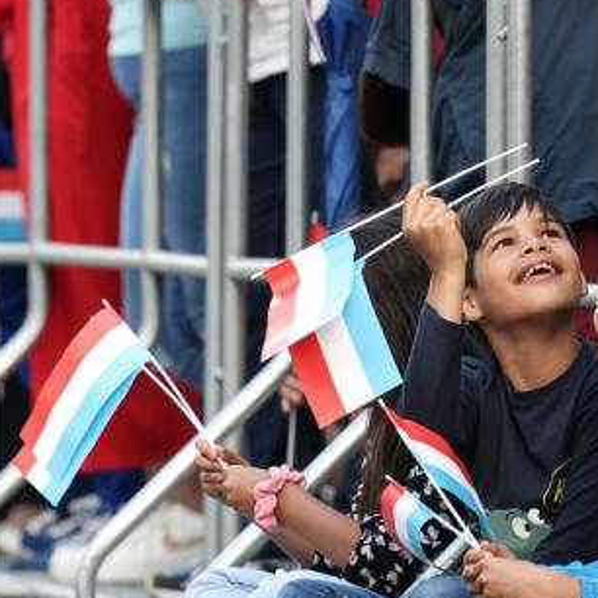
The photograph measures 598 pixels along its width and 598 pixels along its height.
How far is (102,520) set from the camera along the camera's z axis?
19459 mm

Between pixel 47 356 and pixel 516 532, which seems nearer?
pixel 516 532

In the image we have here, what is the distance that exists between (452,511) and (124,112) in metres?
5.89

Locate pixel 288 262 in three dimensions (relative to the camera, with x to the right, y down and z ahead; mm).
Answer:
(-19, -63, 14058)

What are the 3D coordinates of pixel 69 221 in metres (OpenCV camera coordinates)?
(-0.54, -0.18, 18.84)

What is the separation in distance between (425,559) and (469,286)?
18.5 inches

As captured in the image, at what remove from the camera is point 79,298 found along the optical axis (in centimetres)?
1901

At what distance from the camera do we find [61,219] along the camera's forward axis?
1887cm

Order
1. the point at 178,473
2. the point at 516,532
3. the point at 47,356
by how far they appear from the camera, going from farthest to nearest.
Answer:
the point at 47,356, the point at 178,473, the point at 516,532

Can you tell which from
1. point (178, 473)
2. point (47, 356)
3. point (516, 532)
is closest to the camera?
point (516, 532)

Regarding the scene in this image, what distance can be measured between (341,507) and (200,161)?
2.79 ft

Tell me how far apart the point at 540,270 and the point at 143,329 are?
4.60 meters

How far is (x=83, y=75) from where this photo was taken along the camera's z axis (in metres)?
18.7

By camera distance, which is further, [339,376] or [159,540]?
[159,540]

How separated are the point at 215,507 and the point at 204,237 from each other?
77cm

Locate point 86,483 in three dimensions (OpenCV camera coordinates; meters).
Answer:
(-0.53, 0.46, 20.29)

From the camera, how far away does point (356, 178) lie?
52.3 feet

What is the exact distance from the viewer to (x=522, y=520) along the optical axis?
13270 mm

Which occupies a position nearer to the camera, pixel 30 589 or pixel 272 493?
pixel 272 493

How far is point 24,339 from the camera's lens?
62.2ft

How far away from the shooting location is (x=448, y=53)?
49.1 ft

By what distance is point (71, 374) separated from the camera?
48.0 feet

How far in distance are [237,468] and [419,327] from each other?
91cm
